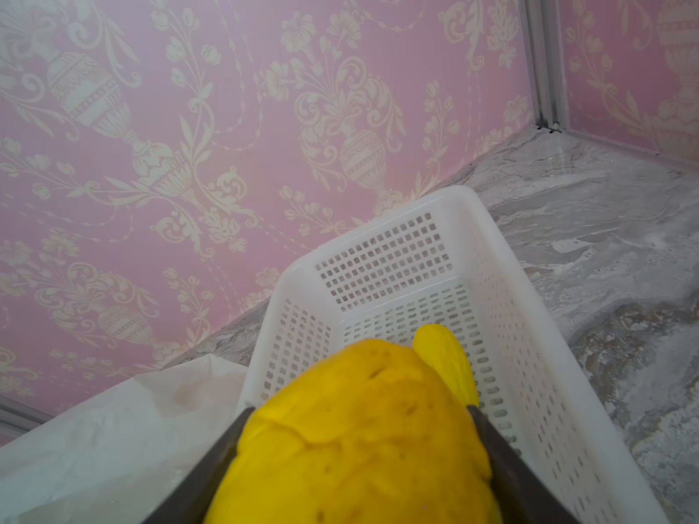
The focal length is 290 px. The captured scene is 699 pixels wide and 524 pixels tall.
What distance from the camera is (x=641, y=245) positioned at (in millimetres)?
278

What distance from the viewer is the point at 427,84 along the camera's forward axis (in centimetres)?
46.8

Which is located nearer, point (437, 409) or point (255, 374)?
point (437, 409)

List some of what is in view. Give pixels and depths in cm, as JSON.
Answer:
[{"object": "yellow fruit", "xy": [347, 453], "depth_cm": 6.2}]

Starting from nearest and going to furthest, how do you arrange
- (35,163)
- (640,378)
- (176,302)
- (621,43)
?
1. (640,378)
2. (621,43)
3. (35,163)
4. (176,302)

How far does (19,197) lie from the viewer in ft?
1.495

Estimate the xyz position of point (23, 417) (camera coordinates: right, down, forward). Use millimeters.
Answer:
(-690, 307, 658)

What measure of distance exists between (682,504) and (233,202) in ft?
1.883

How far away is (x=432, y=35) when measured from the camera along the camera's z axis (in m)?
0.434

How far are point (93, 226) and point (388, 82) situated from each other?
0.524 m

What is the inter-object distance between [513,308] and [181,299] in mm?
594

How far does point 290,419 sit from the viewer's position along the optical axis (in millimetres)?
70

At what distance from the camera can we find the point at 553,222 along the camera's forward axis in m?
0.349

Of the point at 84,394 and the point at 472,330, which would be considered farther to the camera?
the point at 84,394

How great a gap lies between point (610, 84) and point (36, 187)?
33.37 inches

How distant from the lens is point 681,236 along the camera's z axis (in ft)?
0.865

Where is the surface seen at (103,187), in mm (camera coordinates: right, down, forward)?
(-379, -108, 467)

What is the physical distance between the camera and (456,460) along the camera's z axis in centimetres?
6.4
